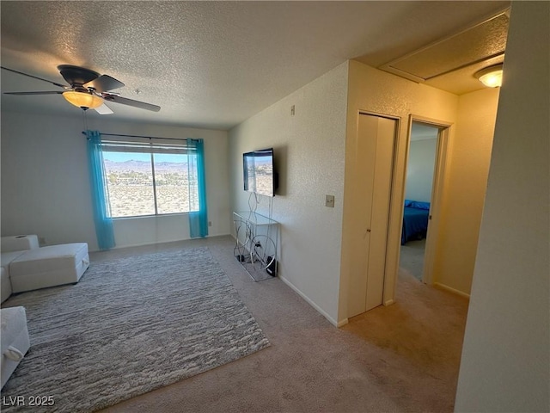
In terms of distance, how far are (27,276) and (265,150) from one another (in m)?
3.30

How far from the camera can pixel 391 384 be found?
60.5 inches

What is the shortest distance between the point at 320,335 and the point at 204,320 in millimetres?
1137

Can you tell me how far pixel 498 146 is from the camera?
34.7 inches

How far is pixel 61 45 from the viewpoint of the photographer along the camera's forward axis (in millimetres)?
1612

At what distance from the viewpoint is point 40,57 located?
1781mm

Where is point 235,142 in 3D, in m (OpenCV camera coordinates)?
(-0.81, -1.32, 4.55)

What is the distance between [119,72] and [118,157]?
259cm

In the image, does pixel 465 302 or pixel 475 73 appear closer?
pixel 475 73

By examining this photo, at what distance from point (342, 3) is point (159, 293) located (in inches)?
125

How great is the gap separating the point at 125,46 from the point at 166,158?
10.2 feet

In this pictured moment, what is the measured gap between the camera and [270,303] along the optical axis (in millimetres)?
2500

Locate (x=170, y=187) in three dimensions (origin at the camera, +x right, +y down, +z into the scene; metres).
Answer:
(-2.21, -0.41, 4.66)

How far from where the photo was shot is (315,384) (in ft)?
5.04

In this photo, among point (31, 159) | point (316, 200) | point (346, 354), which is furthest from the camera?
point (31, 159)

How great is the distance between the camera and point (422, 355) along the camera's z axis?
1778 mm

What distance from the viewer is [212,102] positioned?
2.94 metres

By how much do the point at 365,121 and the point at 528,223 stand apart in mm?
1443

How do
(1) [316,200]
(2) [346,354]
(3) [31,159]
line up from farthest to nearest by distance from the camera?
(3) [31,159] > (1) [316,200] > (2) [346,354]

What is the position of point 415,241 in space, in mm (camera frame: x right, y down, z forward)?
(3049, 755, 4770)

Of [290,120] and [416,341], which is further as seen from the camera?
[290,120]

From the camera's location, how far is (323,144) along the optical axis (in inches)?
83.9

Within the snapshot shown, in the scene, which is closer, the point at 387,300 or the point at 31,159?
the point at 387,300
